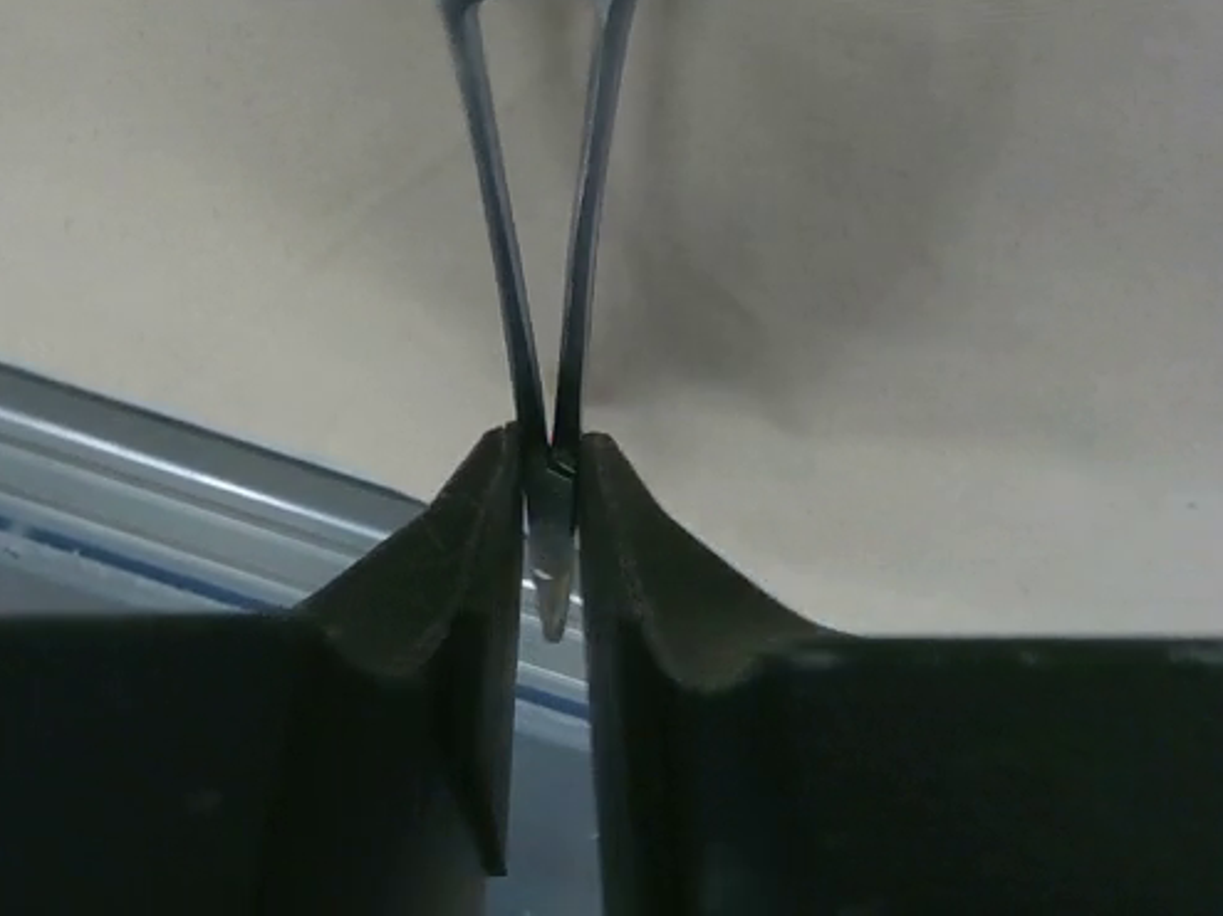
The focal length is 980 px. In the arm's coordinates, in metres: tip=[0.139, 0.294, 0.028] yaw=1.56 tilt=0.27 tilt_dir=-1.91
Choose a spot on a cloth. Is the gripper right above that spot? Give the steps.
Cloth: pixel (1036, 224)
Spot straight below the gripper: (566, 409)
Error right in the image: about 0.058 m
Error up in the image: about 0.045 m
Image right, in the arm's axes = (cos(yaw), sin(yaw)) = (cos(1.56), sin(1.56)) = (0.011, 1.000)
Image up, in the arm's axes = (-sin(yaw), cos(yaw)) = (-1.000, 0.011)
Move = error right * image right + error up * image up = 0.058 * (0.011, 1.000) + 0.045 * (-1.000, 0.011) = (-0.044, 0.058) m
Target = tip + move = (0.139, 0.294) + (-0.044, 0.058) = (0.095, 0.352) m
Length of the move = sqrt((-0.044)^2 + 0.058^2) = 0.073 m
Lined up (within 0.02 m)? 0.073 >= 0.02, so no
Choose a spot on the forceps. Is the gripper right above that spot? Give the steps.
Forceps: pixel (592, 174)
Spot straight below the gripper: (566, 409)
Error right in the image: about 0.003 m
Error up in the image: about 0.044 m
Image right, in the arm's axes = (cos(yaw), sin(yaw)) = (cos(1.56), sin(1.56)) = (0.011, 1.000)
Image up, in the arm's axes = (-sin(yaw), cos(yaw)) = (-1.000, 0.011)
Move = error right * image right + error up * image up = 0.003 * (0.011, 1.000) + 0.044 * (-1.000, 0.011) = (-0.044, 0.003) m
Target = tip + move = (0.139, 0.294) + (-0.044, 0.003) = (0.095, 0.297) m
Length of the move = sqrt((-0.044)^2 + 0.003^2) = 0.044 m
Lined up (within 0.02 m)? 0.044 >= 0.02, so no
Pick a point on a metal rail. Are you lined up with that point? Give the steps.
Metal rail: pixel (48, 446)
Spot straight below the gripper: (566, 409)
Error right in the image: about -0.131 m
Error up in the image: about -0.065 m
Image right, in the arm's axes = (cos(yaw), sin(yaw)) = (cos(1.56), sin(1.56)) = (0.011, 1.000)
Image up, in the arm's axes = (-sin(yaw), cos(yaw)) = (-1.000, 0.011)
Move = error right * image right + error up * image up = -0.131 * (0.011, 1.000) + (-0.065) * (-1.000, 0.011) = (0.064, -0.132) m
Target = tip + move = (0.139, 0.294) + (0.064, -0.132) = (0.203, 0.162) m
Length of the move = sqrt(0.064^2 + (-0.132)^2) = 0.147 m
Lined up (within 0.02 m)? 0.147 >= 0.02, so no
